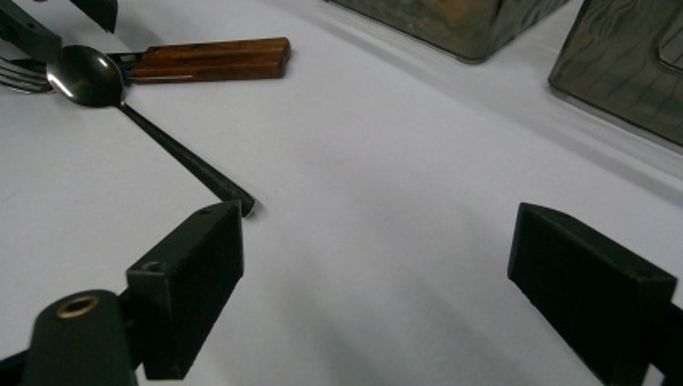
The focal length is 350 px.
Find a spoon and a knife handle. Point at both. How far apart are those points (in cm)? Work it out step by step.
Spoon: at (84, 78), depth ≈ 20.9 cm
Knife handle: at (240, 60), depth ≈ 21.3 cm
Offset across the image ≈ 9.4 cm
Depth offset = 21.3 - 20.9 = 0.4 cm
Distance = sqrt(offset across the image^2 + depth offset^2) = sqrt(9.4^2 + 0.4^2) = 9.4 cm
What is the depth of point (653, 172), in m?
0.15
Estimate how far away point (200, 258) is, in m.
0.07
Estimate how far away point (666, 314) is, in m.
0.06
